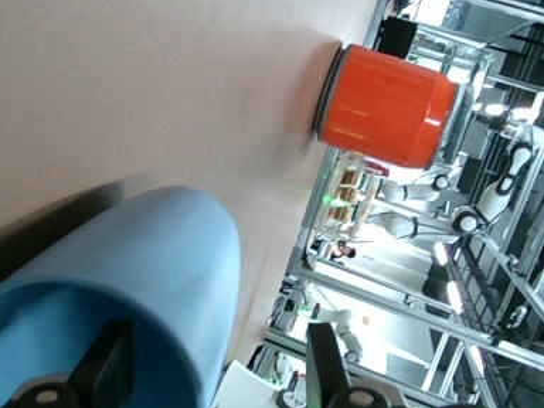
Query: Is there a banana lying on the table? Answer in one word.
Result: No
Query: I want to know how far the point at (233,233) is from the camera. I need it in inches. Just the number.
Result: 9.6
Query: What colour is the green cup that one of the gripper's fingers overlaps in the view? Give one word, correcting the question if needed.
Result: Blue
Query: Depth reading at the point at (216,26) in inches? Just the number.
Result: 11.4
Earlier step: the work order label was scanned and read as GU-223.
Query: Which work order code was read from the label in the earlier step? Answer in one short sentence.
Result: The work order code was GU-223.
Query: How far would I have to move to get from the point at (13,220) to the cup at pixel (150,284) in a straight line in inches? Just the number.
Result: 2.1
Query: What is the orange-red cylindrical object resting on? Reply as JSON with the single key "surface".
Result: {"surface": "table"}
